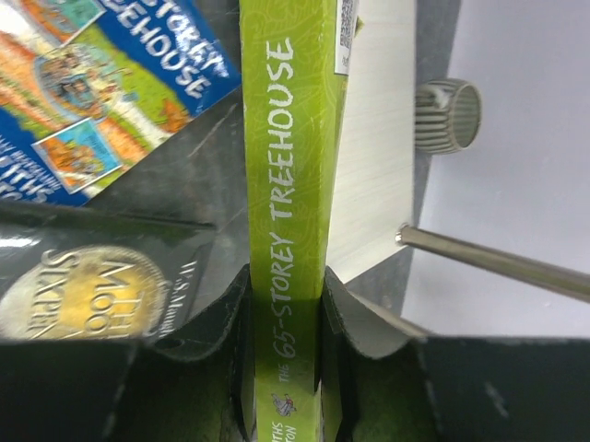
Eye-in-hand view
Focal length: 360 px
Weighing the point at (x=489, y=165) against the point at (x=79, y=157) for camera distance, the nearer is the point at (x=79, y=157).
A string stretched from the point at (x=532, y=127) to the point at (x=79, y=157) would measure 21.6 in.
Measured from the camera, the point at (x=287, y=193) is 3.9 in away.
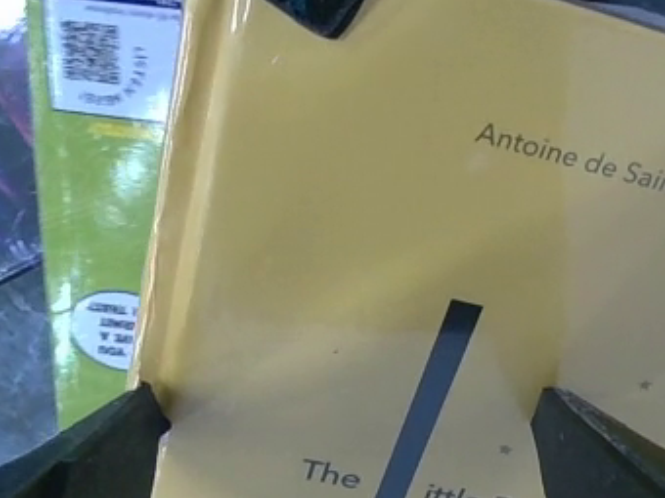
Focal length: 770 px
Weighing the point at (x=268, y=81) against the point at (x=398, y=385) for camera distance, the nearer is the point at (x=268, y=81).
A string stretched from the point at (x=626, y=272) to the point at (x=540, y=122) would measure 1.3 in.
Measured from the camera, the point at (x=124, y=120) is 6.6 in away.
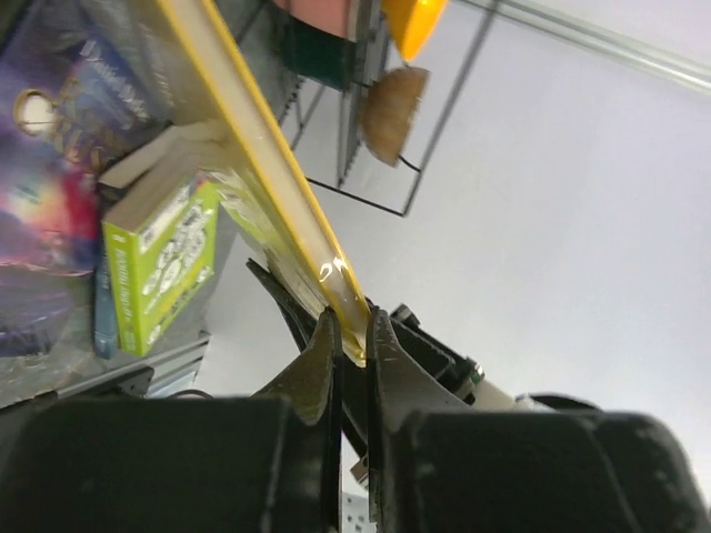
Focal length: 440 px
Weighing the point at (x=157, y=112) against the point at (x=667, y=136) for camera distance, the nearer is the point at (x=157, y=112).
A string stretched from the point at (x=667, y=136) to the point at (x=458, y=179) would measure 14.8 in.
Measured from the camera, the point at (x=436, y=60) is 30.3 in away.
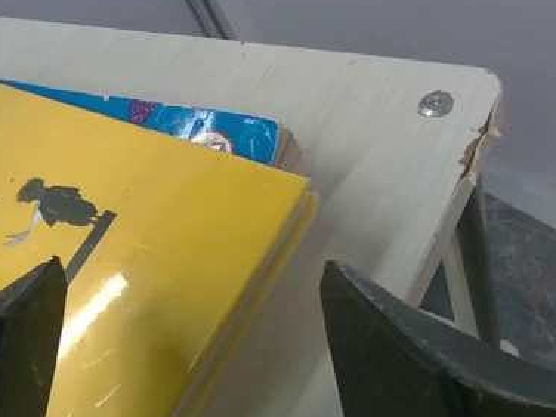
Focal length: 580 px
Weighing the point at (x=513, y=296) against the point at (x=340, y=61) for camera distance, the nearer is the point at (x=340, y=61).
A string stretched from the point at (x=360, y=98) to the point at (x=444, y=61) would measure 12.7 in.
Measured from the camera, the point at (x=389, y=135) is 8.4 in away.
